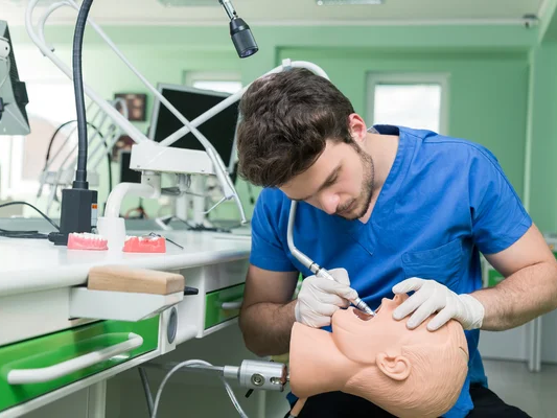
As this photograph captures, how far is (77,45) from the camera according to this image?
1288 mm

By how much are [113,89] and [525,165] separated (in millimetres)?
4263

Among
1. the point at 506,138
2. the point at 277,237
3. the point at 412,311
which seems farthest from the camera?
the point at 506,138

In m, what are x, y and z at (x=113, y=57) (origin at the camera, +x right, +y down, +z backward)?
(-1.75, -1.60, -6.88)

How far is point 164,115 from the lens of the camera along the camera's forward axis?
2.54 metres

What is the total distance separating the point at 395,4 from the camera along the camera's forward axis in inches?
219

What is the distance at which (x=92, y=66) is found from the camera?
22.8 ft

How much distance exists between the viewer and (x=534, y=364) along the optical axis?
4258mm

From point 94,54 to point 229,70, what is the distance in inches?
57.8

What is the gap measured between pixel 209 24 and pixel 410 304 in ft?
18.4

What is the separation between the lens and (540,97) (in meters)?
5.76

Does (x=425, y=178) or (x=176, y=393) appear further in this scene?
(x=176, y=393)

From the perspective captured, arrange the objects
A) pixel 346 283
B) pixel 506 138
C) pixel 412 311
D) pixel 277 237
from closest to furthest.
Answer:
1. pixel 412 311
2. pixel 346 283
3. pixel 277 237
4. pixel 506 138

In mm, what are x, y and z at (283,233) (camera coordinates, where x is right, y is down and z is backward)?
(11, 54, -1433)

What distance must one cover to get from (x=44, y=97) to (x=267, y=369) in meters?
6.63

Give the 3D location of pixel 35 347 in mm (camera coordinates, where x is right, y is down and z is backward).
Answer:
(-296, 168, -784)

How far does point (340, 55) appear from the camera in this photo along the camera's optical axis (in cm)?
643

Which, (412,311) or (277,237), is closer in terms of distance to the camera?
(412,311)

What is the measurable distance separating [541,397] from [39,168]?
560 centimetres

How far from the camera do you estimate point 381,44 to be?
19.7 feet

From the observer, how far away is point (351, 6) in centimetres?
567

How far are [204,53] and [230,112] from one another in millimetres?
4300

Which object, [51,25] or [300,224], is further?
[51,25]
